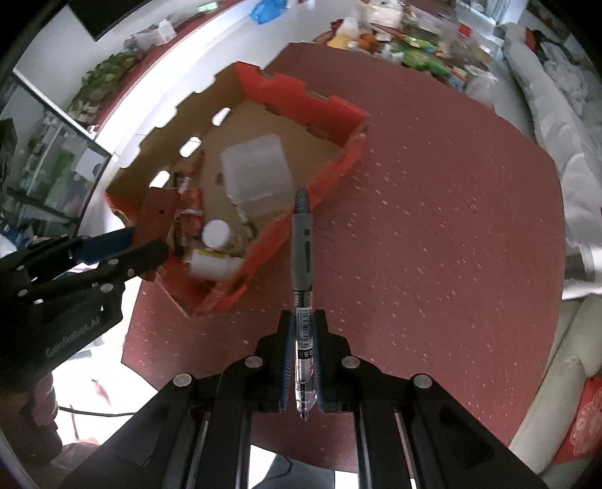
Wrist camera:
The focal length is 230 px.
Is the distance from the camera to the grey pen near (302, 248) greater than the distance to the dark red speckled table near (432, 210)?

Nope

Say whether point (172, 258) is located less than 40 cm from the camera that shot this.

Yep

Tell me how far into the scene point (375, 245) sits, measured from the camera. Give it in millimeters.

281 mm

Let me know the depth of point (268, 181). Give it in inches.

8.7 in

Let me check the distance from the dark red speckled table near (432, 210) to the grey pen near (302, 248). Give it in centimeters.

25.1 cm

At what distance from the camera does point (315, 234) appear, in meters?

0.289 m

